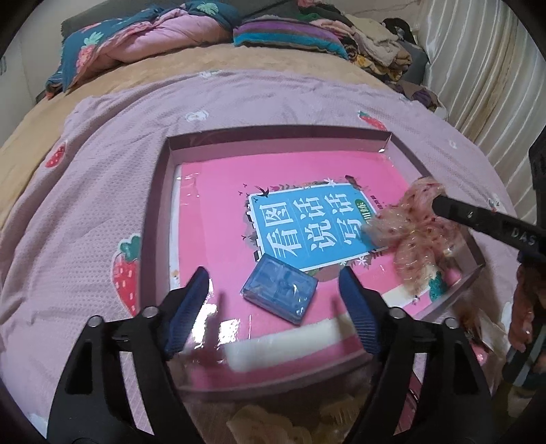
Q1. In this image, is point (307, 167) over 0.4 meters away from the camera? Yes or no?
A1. no

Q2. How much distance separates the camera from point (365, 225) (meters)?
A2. roughly 0.174 meters

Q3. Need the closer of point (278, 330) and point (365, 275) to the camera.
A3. point (278, 330)

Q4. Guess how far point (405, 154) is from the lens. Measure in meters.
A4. roughly 0.241 meters

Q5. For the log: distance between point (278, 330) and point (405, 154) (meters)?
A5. roughly 0.269 meters

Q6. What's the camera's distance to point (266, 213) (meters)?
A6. roughly 0.187 meters

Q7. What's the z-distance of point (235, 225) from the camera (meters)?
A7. roughly 0.178 meters

